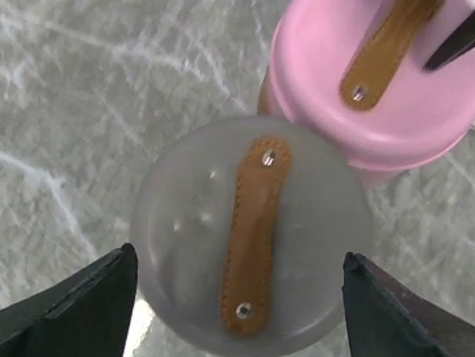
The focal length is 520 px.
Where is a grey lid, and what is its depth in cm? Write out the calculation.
Pixel: (180, 221)
Edges: (202, 349), (294, 124)
Apparent size = √((294 - 202)² + (349 - 124)²) = 243 px
Physical size ≈ 10.3 cm
Distance from the camera = focal length × physical size / apparent size = 520 × 10.3 / 243 = 22.0 cm
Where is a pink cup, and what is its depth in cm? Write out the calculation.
Pixel: (428, 109)
Edges: (290, 3), (470, 128)
Apparent size = √((470 - 290)² + (128 - 3)²) = 219 px
Physical size ≈ 10.3 cm
Distance from the camera = focal length × physical size / apparent size = 520 × 10.3 / 219 = 24.5 cm
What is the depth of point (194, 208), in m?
0.214
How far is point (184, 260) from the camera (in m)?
0.209
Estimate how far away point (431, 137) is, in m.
0.236
